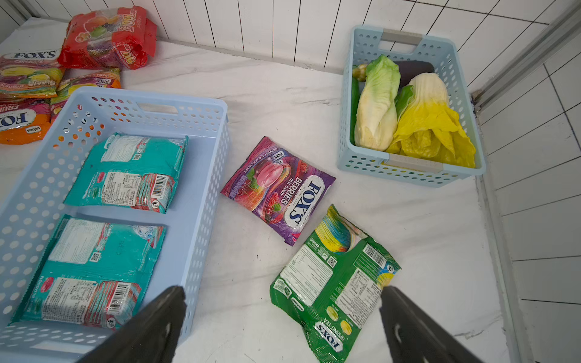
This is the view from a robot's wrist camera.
* **estimated width of the teal bag near column 132, row 167:** 16.5 cm.
* **farther item, the green bag near column 327, row 286 vs the basket near column 362, row 160:** The basket.
* **breadth of the purple candy bag near column 279, row 187:** 14.5 cm.
